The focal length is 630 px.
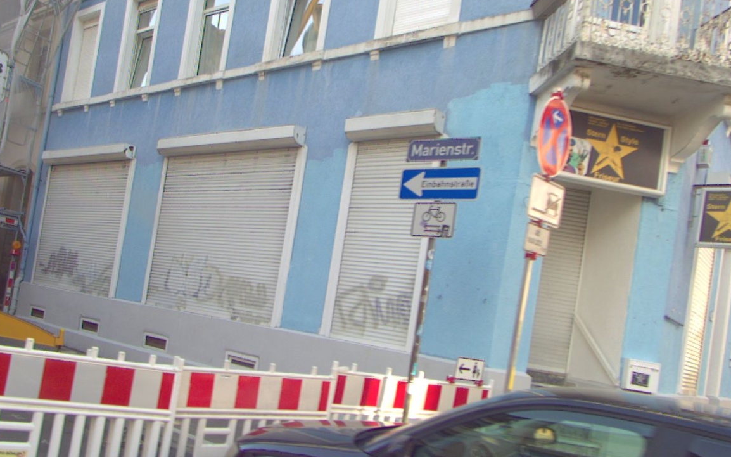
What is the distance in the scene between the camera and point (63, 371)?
9.05 m

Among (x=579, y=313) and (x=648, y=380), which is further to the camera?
(x=579, y=313)

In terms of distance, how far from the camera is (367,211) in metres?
8.44

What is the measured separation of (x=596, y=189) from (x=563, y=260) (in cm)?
100

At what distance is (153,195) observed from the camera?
1127 cm

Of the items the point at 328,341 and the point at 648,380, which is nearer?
the point at 648,380

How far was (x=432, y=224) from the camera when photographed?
5.70 metres

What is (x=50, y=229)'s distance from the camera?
13254mm

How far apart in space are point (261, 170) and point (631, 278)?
17.5ft

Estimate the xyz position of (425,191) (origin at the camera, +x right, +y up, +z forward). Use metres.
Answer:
(0.52, 0.32, 5.82)

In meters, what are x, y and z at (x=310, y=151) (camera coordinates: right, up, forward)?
(-0.83, 1.07, 9.26)

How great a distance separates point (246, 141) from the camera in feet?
32.1

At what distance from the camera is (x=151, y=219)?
11.2 metres

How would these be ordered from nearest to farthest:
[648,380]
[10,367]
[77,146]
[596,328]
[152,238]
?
[648,380], [596,328], [10,367], [152,238], [77,146]

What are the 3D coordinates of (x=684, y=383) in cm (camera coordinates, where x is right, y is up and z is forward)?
(410, -195, 845)

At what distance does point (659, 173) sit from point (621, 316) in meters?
1.59

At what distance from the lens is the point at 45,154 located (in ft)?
44.3

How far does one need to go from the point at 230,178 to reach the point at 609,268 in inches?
224

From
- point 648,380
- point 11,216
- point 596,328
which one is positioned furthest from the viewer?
point 11,216

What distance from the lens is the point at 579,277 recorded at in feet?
28.2

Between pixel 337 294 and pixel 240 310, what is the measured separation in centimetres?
189

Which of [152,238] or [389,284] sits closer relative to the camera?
[389,284]

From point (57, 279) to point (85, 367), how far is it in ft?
13.8
